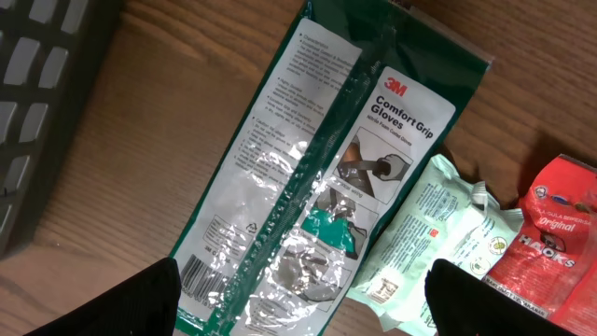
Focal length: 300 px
Less than 20 in between the lens and the spot at x=568, y=120?
Yes
What depth does the camera see the spot at x=564, y=209 at (inches)? No need to be exact. Tell me briefly.
Around 8 in.
How far from the camera would you say the spot at x=525, y=91 is (inches)? No need to be exact. Tell me briefly.
Its depth is about 9 in.
Please report the distance between the lens and the spot at x=309, y=240. I need it in inches. No need to be exact. Tell me briefly.
Depth: 9 in.
What is the distance between the camera and the spot at x=234, y=290 (inches)? No need to be exact. Tell me briefly.
Its depth is about 9 in.
How much is the distance from the spot at x=77, y=102 to the spot at x=234, y=290 (inches)? No need to be exact. Tell me briefly.
Straight line: 7 in.
Estimate how far from the lens the spot at x=469, y=106 is. I need it in inches. No need to be exact. Tell me briefly.
Its depth is about 9 in.
Need depth of the spot at x=77, y=102 from the camera. I need it in inches. No need to be exact. Tell me briefly.
That's 9 in.
